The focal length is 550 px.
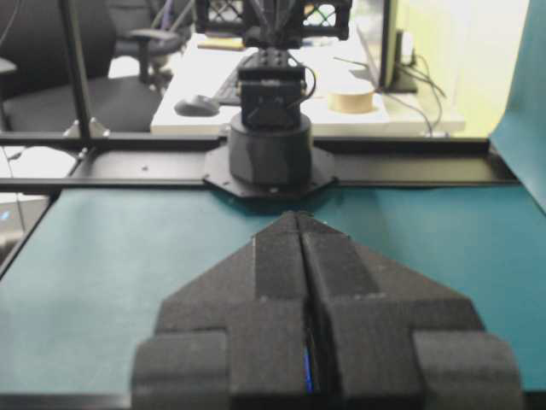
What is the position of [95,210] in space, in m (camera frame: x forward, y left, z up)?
(0.714, 0.223, 0.003)

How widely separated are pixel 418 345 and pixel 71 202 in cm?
71.4

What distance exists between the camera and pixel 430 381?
0.077 meters

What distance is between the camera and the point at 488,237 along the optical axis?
0.661 metres

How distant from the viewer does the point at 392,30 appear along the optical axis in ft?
3.834

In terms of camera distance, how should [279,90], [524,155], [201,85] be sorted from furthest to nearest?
[201,85] > [524,155] > [279,90]

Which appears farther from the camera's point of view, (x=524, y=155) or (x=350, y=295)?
(x=524, y=155)

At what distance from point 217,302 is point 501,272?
57.6cm

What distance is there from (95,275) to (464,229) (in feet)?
1.427

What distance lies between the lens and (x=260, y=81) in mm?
684

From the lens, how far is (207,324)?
0.270 feet

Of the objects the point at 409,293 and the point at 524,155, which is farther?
the point at 524,155

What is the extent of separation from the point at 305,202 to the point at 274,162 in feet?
0.223

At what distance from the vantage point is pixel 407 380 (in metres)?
0.077

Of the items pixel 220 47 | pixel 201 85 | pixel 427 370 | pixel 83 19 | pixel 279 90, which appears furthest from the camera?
pixel 83 19

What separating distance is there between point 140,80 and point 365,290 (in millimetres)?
1927

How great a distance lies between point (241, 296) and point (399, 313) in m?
0.026

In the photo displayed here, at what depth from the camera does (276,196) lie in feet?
2.356

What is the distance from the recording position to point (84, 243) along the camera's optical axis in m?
0.646

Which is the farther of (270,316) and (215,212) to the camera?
(215,212)

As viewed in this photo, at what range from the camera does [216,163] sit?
0.799m

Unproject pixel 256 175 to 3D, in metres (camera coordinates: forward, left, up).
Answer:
(0.732, 0.017, 0.050)

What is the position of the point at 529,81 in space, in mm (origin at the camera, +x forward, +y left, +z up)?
(745, -350, 177)
